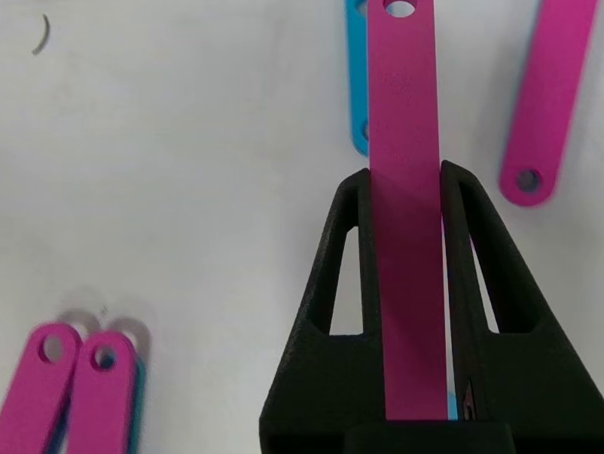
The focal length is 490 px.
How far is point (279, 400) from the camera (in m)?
0.077
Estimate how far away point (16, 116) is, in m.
0.197
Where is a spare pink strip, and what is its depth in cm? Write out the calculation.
Pixel: (552, 63)
Endpoints: (527, 57), (583, 70)
Size in pixels = √((583 - 527)² + (70 - 57)²) = 57 px
Physical size ≈ 2.1 cm
Distance = focal length × physical size / size in pixels = 490 × 2.1 / 57 = 18.1 cm
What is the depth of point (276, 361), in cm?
17.8
